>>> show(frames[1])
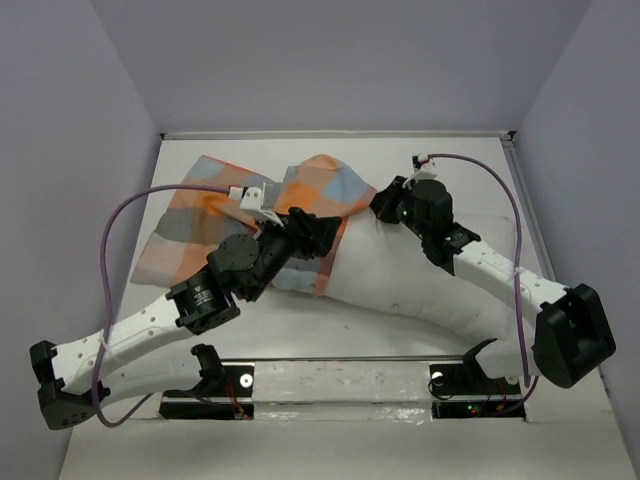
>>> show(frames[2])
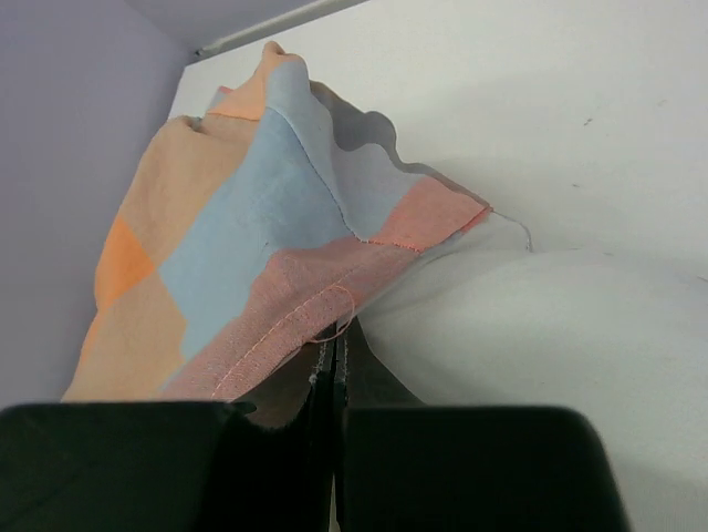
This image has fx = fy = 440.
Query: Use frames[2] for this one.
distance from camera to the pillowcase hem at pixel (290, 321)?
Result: 12.8 cm.
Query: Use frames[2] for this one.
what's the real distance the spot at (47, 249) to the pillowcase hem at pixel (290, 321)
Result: 67.1 cm.
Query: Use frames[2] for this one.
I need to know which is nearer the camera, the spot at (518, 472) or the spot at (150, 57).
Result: The spot at (518, 472).
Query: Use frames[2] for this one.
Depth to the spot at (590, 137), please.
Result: 30.9 cm.
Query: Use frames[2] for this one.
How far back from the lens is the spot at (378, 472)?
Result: 3.1 cm.
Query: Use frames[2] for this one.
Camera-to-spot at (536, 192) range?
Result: 32.1 cm.
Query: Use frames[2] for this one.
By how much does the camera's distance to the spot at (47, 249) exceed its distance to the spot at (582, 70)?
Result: 30.9 cm.
